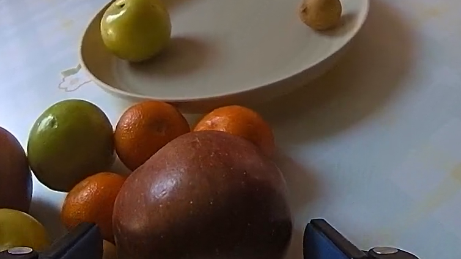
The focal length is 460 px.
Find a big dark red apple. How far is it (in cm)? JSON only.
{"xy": [203, 217], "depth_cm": 12.3}
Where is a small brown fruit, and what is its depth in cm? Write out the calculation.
Location: (320, 10)
Endpoints: (298, 11), (342, 11)
Size in the image = 342 − 298 = 44 px
Physical size ≈ 2.8 cm
Depth = focal length × physical size ÷ size in the image = 460 × 2.8 ÷ 44 = 29.3 cm
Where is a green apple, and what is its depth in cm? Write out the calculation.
Location: (136, 25)
Endpoints: (99, 26), (170, 26)
Size in the image = 170 − 99 = 71 px
Physical size ≈ 4.7 cm
Depth = focal length × physical size ÷ size in the image = 460 × 4.7 ÷ 71 = 30.5 cm
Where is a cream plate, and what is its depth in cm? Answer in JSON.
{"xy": [243, 36], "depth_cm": 30.5}
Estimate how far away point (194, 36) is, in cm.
31.8
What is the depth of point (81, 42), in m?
0.300
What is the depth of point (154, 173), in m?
0.134
